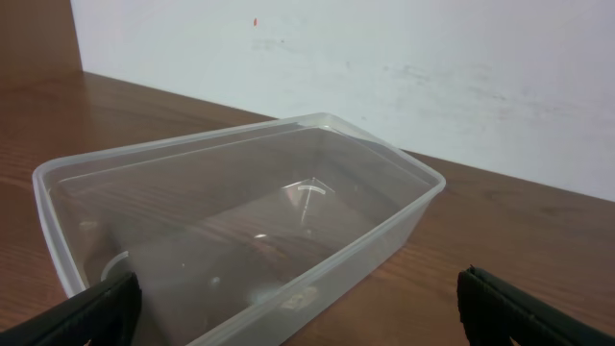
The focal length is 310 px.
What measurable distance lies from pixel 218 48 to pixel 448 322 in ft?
1.832

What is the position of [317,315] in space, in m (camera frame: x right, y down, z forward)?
(0.007, 0.126, 0.276)

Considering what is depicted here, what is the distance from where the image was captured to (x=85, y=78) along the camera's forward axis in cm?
61.2

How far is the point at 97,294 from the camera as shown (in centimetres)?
7.6

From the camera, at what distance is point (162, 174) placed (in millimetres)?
291

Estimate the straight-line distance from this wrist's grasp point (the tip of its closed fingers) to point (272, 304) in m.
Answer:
0.092

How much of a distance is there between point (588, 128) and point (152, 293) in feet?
2.316

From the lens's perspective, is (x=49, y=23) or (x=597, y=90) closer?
(x=597, y=90)

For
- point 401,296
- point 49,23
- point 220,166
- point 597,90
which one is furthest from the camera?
point 49,23

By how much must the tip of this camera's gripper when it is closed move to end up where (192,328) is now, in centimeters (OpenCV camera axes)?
(-9.1, 8.8, 14.9)

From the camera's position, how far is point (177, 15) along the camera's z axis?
56.2 centimetres

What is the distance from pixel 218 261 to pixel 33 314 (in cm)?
13.9

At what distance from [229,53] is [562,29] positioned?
54.9 cm

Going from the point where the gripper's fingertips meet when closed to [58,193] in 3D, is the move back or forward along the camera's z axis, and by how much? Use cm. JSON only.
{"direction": "forward", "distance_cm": 13.0}

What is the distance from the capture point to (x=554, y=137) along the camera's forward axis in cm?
55.8

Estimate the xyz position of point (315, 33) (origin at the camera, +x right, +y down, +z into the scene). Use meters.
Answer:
(0.011, -0.243, 0.537)

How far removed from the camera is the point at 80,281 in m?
0.156

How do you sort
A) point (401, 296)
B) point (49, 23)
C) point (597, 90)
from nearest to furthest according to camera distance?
point (401, 296) → point (597, 90) → point (49, 23)

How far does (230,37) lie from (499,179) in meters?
0.568

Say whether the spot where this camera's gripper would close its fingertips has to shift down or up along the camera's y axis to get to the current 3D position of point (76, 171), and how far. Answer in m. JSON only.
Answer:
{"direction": "up", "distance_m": 0.035}

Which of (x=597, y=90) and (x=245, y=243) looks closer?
(x=245, y=243)

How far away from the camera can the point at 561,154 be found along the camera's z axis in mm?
572

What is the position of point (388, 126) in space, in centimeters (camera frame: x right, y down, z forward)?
(15.2, -9.0, 59.6)

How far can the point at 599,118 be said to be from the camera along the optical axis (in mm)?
532

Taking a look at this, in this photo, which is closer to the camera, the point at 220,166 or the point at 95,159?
the point at 95,159

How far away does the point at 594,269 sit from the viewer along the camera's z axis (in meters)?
0.416

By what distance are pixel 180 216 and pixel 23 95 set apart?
406 millimetres
